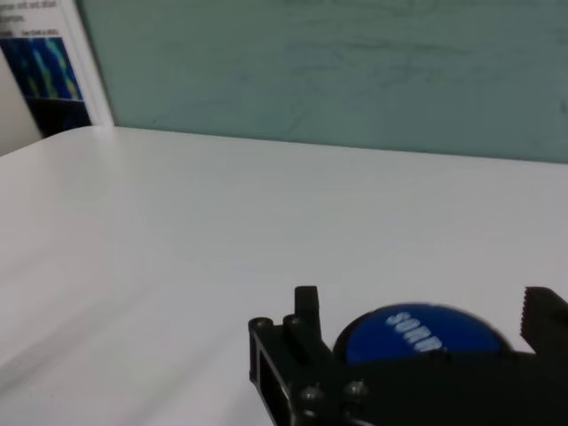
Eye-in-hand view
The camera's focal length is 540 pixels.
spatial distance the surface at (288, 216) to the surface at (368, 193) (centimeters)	7.5
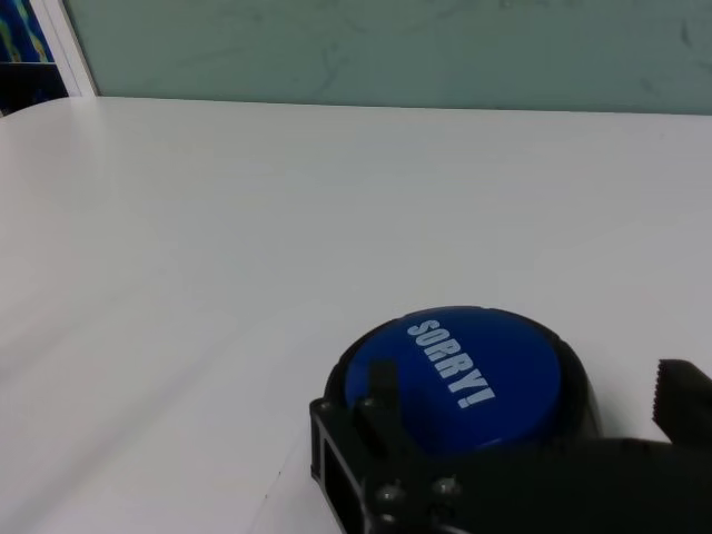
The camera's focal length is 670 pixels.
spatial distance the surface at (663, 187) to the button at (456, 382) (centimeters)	22.8
